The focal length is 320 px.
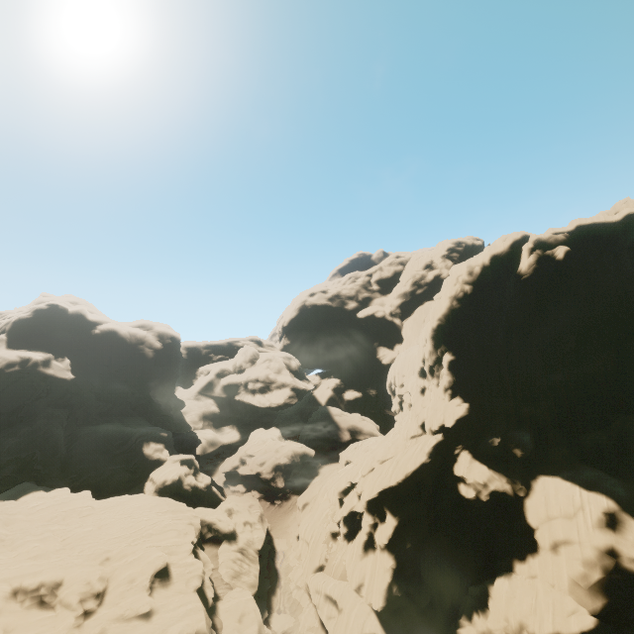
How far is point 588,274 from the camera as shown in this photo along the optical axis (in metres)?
31.4

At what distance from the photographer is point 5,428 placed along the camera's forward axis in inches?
1809

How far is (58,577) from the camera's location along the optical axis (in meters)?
25.8

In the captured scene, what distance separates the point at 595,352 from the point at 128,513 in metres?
54.7

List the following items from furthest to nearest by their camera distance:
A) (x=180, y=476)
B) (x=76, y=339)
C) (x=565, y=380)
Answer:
1. (x=76, y=339)
2. (x=180, y=476)
3. (x=565, y=380)

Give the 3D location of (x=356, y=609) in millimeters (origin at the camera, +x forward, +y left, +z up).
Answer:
(31453, -3882, -29045)

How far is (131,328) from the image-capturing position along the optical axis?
75.1 m

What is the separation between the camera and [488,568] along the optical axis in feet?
93.8

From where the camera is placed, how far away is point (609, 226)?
34.0m

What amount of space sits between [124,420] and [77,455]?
11747mm

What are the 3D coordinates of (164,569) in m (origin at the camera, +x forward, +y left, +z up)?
(30.11, 14.44, -23.95)

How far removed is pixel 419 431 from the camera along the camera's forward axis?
39.8 metres

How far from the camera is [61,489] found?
131 feet

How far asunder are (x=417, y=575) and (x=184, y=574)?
2203 centimetres

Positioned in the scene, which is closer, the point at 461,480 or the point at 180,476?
the point at 461,480

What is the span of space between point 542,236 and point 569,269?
4.53m

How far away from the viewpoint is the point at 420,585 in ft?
96.0

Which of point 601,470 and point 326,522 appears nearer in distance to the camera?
point 601,470

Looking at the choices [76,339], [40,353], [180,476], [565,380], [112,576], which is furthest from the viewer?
[76,339]

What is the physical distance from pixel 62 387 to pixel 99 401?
24.7 feet

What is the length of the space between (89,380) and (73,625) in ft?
144

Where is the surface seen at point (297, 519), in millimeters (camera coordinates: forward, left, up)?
(51156, 3117, -32692)

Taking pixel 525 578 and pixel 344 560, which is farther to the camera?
pixel 344 560
